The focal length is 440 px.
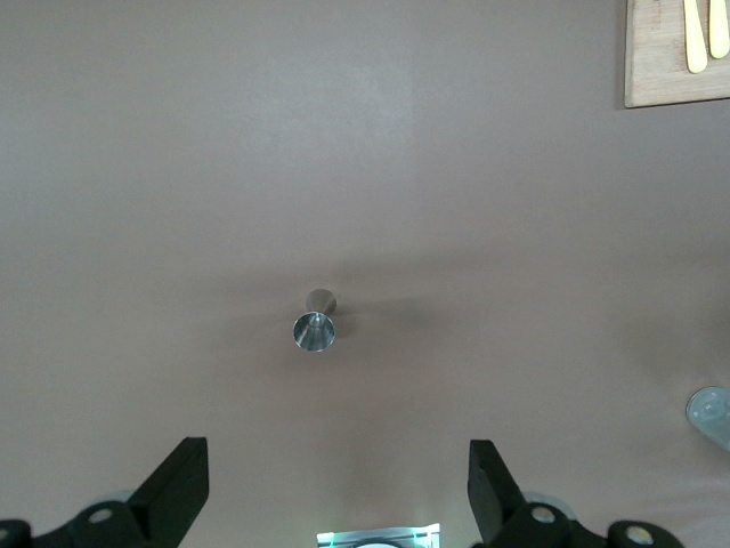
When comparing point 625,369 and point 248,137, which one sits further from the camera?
point 625,369

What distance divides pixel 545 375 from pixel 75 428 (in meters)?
0.70

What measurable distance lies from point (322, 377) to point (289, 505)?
0.744ft

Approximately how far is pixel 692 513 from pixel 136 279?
93.7cm

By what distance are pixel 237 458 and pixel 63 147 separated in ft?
1.60

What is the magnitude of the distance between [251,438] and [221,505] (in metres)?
0.13

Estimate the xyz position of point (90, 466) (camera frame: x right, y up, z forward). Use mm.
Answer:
(-420, -284, 661)

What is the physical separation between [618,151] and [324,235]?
0.40 meters

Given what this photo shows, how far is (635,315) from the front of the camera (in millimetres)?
632

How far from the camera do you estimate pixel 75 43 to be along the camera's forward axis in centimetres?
52.2

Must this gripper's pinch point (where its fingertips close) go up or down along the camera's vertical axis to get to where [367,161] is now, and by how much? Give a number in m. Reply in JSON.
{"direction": "up", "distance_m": 0.212}

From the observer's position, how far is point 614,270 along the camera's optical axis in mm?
614

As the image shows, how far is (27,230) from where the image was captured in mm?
573

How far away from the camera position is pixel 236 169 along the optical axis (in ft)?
1.85

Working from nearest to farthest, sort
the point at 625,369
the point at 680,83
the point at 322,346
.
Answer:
the point at 322,346 → the point at 680,83 → the point at 625,369

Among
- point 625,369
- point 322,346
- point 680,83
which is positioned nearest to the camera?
point 322,346

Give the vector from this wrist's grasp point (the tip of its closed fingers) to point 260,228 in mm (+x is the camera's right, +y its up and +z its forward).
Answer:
(-133, 128, 420)

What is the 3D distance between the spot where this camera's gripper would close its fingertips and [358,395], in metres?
0.50

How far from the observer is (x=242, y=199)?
574 mm

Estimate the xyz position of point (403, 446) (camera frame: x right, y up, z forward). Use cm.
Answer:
(5.2, -25.7, 67.2)

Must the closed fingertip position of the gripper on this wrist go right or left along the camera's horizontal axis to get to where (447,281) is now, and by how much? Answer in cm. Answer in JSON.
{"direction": "right", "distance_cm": 11.9}

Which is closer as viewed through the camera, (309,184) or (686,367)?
(309,184)

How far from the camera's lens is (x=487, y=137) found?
1.855 ft

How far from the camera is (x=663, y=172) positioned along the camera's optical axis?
0.58 meters

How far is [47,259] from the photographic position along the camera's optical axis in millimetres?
583

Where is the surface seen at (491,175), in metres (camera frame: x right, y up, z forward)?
(0.160, 0.135, 0.577)
